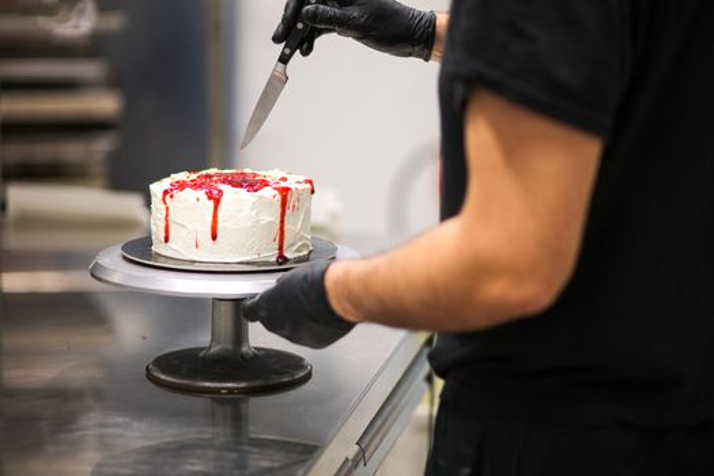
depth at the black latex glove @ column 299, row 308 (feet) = 5.6
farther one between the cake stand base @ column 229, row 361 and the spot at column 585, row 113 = cake stand base @ column 229, row 361
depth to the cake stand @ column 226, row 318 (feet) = 6.6
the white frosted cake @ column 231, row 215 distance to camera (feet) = 6.5
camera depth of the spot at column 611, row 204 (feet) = 5.3
